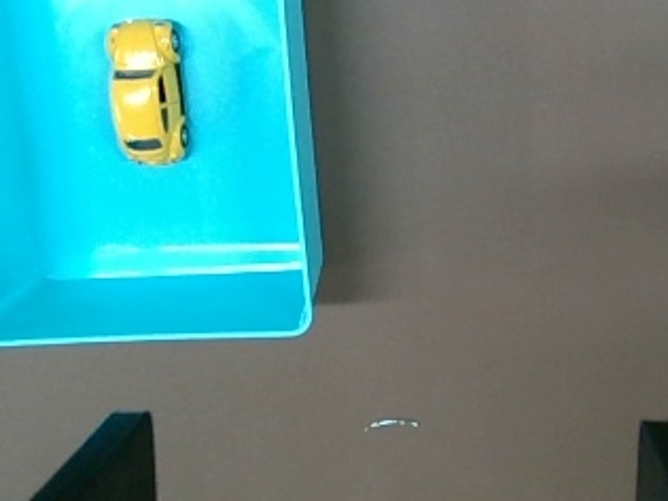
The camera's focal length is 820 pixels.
Q1. How wide is the yellow beetle car, for grasping purposes?
A1. 4.8 centimetres

Q2. Depth estimate for the yellow beetle car, please.
A2. 57.2 centimetres

Q3. real length of the yellow beetle car?
A3. 10.3 centimetres

